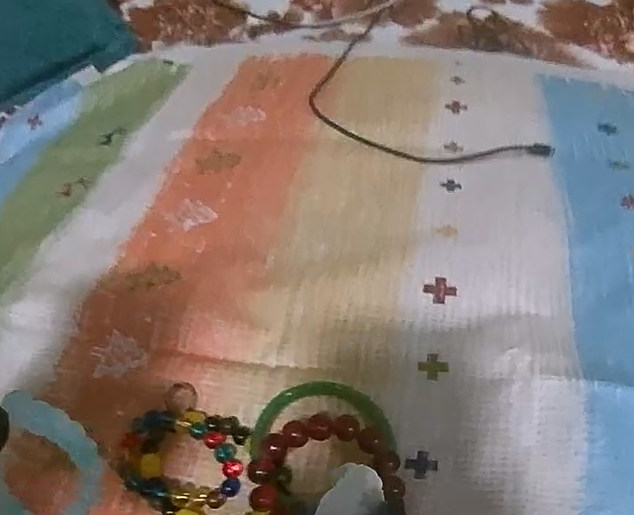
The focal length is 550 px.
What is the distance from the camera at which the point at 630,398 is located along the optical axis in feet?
0.83

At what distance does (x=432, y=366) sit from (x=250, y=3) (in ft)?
2.11

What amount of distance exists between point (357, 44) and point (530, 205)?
330 millimetres

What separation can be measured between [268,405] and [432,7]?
0.59 metres

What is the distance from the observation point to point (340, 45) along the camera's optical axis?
60.7cm

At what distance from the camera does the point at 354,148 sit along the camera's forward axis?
17.68 inches

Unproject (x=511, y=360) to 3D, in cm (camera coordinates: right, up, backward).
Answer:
(10.6, -5.3, -28.2)

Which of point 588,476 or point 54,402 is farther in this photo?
point 54,402

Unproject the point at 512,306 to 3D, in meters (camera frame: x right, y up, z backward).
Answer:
(0.116, -0.026, -0.311)

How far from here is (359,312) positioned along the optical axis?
12.68 inches

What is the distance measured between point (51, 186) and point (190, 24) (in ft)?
1.23

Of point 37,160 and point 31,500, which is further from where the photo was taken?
point 37,160

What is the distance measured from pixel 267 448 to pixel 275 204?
20.8 cm

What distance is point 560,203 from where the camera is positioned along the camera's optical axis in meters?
0.38

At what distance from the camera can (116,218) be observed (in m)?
0.42

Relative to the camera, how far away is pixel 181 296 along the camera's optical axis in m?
0.35

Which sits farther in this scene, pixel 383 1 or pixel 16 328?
pixel 383 1

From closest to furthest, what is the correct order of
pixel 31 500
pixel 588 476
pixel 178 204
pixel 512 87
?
1. pixel 588 476
2. pixel 31 500
3. pixel 178 204
4. pixel 512 87

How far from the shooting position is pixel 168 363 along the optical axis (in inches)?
12.40

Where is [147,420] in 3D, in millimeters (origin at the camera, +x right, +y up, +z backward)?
(-96, -87, -285)

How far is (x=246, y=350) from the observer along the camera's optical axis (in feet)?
1.03

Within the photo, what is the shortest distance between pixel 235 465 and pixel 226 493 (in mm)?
16

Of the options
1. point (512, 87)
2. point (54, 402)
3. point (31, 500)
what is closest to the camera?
point (31, 500)
